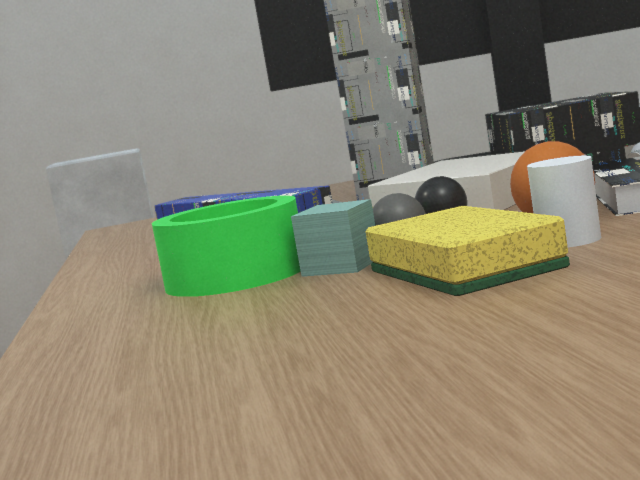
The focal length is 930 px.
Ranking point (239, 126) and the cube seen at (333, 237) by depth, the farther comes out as point (239, 126).
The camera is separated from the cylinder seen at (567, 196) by 55.4 cm.
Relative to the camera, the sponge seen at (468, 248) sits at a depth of 48.5 cm.
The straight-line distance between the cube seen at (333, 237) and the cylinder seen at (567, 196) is 14.7 cm.
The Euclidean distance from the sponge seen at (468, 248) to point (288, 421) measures 17.9 cm.
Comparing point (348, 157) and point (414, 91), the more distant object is point (348, 157).
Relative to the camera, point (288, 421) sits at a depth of 34.4 cm.
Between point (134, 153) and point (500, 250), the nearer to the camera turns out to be point (500, 250).
